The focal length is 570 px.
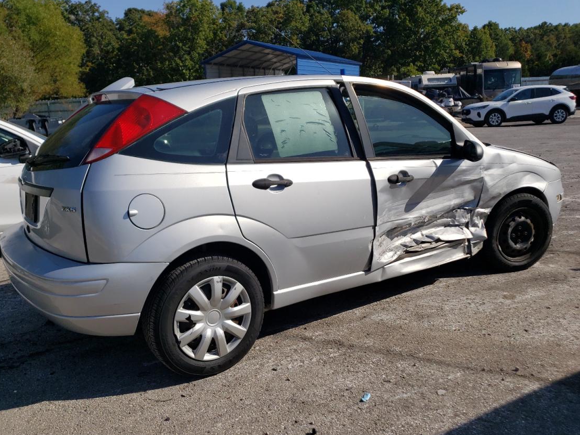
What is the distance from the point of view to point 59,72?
1787 inches

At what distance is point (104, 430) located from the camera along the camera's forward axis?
2.98 metres

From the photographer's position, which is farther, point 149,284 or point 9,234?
point 9,234

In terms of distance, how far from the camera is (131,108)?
338 centimetres

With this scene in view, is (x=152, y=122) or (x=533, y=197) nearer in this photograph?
(x=152, y=122)

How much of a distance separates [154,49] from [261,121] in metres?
60.7

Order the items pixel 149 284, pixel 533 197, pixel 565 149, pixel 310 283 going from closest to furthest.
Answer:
pixel 149 284 < pixel 310 283 < pixel 533 197 < pixel 565 149

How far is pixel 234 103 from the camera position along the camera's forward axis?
3.62 meters

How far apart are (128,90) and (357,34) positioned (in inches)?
2509

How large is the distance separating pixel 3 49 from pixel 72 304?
27245 millimetres

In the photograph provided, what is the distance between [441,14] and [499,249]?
200 ft

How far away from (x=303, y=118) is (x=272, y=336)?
1.55 m

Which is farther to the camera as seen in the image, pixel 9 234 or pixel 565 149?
pixel 565 149

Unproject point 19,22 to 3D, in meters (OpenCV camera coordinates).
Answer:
(-19.57, -14.10, 40.95)

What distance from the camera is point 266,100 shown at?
3.78 m

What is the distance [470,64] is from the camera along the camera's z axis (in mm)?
38765

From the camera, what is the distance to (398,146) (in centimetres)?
435

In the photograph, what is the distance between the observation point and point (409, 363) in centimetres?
360

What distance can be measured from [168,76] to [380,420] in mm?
58864

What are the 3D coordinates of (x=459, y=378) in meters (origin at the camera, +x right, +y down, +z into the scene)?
(1.00, 0.95, 3.39)

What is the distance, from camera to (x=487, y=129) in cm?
2517

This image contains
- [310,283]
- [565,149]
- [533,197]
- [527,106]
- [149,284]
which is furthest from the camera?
[527,106]

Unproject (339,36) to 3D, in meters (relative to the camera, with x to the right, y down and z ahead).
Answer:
(5.55, -20.31, 64.88)
